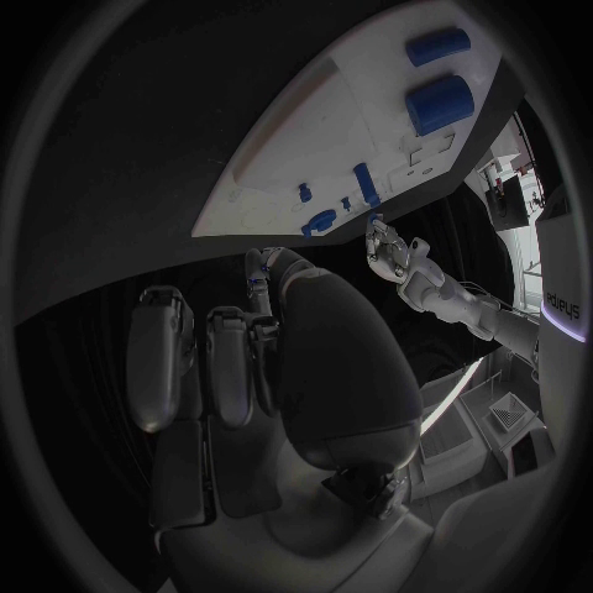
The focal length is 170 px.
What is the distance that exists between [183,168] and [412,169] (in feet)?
1.076

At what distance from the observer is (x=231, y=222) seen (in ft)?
0.696

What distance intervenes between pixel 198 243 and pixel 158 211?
0.335ft

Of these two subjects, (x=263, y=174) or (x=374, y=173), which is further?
(x=374, y=173)

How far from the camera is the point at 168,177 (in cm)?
10.3

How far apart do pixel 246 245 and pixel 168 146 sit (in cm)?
24.5

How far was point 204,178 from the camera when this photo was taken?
12.7 centimetres

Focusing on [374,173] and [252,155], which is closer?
[252,155]

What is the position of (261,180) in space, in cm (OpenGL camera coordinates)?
(-2.8, 8.3, -13.4)

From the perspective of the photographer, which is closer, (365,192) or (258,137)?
(258,137)

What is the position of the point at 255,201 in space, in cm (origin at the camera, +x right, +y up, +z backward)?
(-4.6, 9.3, -19.0)

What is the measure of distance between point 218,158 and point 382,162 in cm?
21.2

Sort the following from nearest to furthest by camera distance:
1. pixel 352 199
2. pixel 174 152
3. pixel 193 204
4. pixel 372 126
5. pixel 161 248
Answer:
pixel 174 152, pixel 372 126, pixel 193 204, pixel 161 248, pixel 352 199

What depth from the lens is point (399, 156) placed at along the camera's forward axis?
178mm

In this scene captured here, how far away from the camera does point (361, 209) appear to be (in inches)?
14.26

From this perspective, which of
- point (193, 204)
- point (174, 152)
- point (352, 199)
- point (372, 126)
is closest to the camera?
point (174, 152)

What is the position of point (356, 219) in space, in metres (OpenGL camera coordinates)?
(0.194, 0.187, -0.461)

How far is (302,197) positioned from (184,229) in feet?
0.490

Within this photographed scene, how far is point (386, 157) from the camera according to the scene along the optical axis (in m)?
0.176

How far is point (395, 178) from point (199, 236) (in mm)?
334

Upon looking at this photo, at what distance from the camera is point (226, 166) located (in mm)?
124

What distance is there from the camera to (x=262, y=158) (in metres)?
0.110

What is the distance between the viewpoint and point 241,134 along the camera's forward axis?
10.3cm
